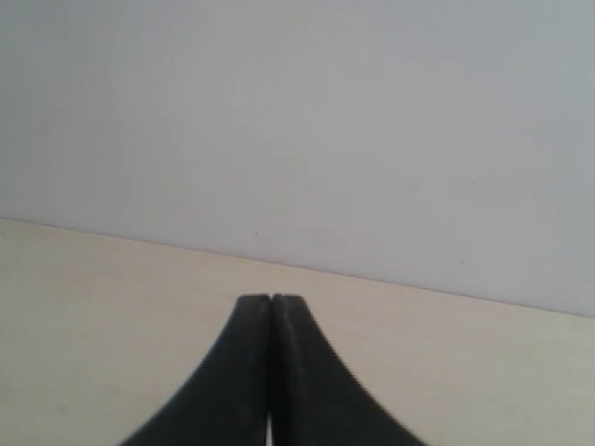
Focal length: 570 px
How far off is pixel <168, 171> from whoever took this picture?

Looks like 64 centimeters.

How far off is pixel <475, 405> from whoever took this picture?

Looks like 50 centimeters.

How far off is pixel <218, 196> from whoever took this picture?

Looks like 65 centimeters.

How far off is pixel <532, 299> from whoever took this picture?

Looks like 68 centimeters.

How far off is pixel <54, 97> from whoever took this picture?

Looks like 61 centimeters.

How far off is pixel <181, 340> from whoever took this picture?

Looks like 52 centimeters.

